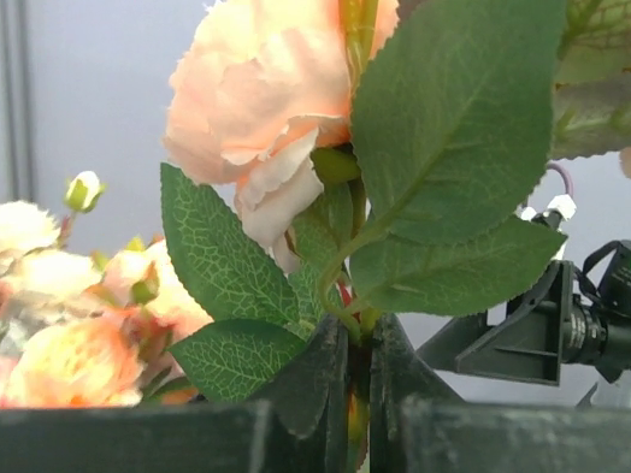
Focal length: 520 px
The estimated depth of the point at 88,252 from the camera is 89.9 centimetres.
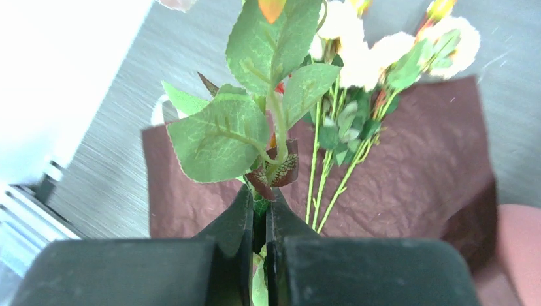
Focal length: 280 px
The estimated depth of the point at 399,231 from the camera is 39.8 centimetres.
